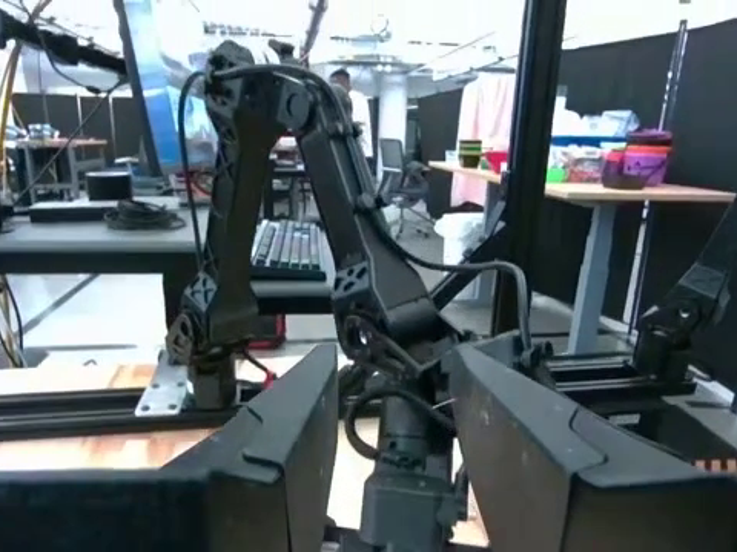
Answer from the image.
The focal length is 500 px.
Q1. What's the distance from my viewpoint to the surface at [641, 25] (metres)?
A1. 2.781 m.

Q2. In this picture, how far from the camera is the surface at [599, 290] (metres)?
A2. 2.266 m.

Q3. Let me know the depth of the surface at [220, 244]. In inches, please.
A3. 19.6 in.

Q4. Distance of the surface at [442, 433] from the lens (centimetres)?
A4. 34.6 cm.

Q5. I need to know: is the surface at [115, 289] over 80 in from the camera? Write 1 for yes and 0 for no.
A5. 1

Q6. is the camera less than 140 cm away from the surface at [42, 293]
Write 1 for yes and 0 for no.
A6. 0

